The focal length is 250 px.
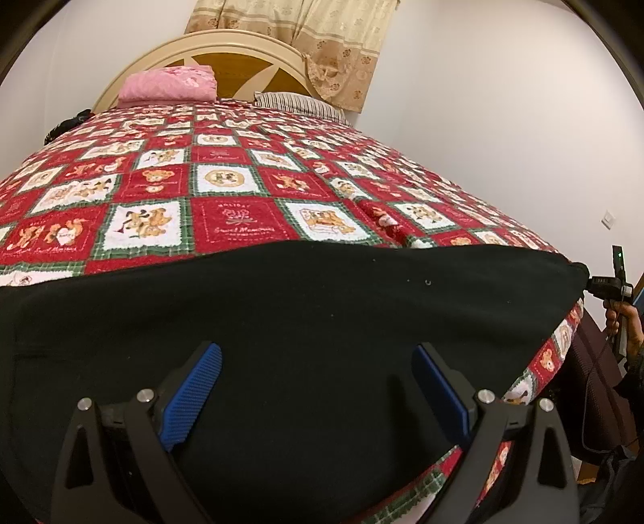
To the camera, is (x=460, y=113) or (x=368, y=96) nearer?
(x=460, y=113)

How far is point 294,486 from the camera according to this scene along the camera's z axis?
7.1 cm

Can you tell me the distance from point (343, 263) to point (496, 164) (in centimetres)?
164.4

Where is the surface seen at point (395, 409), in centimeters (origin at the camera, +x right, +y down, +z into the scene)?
(4.1, 6.7, 10.5)

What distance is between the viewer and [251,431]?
0.09m

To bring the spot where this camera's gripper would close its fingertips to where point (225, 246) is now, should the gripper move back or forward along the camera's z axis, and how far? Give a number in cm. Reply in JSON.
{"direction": "forward", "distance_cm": 5.0}

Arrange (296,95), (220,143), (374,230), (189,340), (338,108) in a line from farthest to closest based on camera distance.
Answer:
(338,108), (296,95), (220,143), (374,230), (189,340)

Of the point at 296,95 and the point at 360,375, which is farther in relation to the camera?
the point at 296,95

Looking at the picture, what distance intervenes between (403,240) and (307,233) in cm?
11.3

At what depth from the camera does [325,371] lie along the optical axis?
0.374 feet

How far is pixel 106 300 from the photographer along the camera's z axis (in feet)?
0.32

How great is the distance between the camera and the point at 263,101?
1.13 meters

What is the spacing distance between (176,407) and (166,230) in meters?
0.16

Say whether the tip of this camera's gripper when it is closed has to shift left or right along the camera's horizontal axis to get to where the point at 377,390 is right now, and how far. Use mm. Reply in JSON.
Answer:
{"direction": "right", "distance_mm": 32}

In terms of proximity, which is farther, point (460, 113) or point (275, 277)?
point (460, 113)

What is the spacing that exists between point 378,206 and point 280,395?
28.7 cm

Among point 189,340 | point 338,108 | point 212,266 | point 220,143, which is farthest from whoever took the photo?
point 338,108

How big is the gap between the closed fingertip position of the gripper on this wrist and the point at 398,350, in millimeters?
50

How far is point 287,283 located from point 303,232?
0.306ft

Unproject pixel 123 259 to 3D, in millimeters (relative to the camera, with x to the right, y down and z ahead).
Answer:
(-138, -11, 140)

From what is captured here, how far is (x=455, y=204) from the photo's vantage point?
1.446 feet

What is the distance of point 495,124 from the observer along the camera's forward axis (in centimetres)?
104.7

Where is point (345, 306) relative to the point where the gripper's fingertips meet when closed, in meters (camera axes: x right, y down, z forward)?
(0.018, -0.016, 0.014)

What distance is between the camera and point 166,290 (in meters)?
0.12

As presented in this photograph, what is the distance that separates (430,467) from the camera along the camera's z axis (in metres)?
0.08

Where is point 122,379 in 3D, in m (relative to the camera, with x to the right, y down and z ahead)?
(-0.088, 0.048, 0.080)

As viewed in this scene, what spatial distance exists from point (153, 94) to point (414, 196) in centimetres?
128.2
